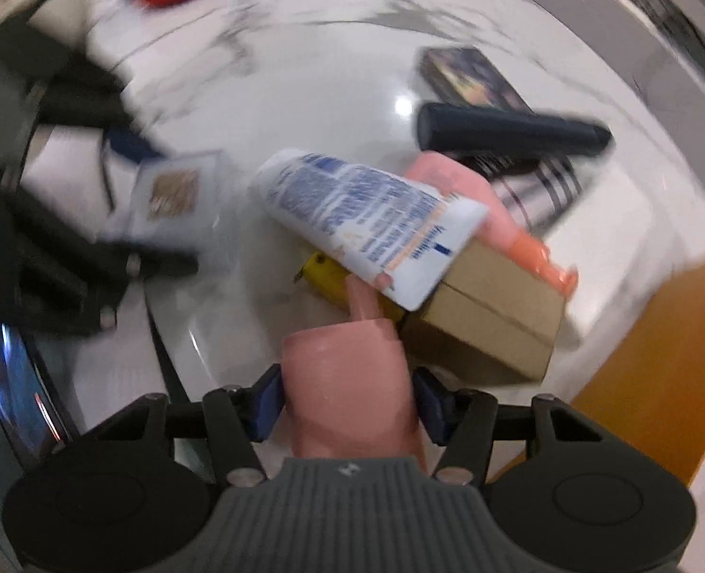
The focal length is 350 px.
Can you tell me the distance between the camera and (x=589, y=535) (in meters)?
0.035

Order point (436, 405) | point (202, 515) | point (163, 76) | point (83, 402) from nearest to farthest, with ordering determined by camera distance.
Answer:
point (202, 515), point (436, 405), point (83, 402), point (163, 76)

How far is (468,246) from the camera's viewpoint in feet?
0.445

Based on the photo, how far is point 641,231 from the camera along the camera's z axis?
19.1cm

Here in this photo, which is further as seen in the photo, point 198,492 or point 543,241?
point 543,241

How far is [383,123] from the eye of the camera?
22.3cm

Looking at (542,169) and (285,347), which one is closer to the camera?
(285,347)

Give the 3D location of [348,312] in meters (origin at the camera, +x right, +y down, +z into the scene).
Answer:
(-0.002, 0.013, 0.179)

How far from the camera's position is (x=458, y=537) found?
0.039m

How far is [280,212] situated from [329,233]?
30 mm

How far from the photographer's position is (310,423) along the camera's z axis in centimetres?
11.3

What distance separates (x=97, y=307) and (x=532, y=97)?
34.0 cm

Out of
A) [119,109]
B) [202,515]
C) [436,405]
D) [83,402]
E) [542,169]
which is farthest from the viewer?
[542,169]

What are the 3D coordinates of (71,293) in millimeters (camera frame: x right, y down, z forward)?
(-90, 2, 88)

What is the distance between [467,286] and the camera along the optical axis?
0.131m

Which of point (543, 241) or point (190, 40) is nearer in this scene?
point (543, 241)

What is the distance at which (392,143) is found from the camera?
0.716ft

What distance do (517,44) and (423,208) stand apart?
1.004 feet

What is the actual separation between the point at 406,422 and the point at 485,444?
0.164 ft

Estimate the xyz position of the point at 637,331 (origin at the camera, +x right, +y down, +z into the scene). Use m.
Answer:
(0.193, 0.030, 0.183)

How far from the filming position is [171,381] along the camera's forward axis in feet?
0.536

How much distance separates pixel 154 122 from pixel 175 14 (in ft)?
0.579

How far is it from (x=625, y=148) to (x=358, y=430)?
14.13 inches
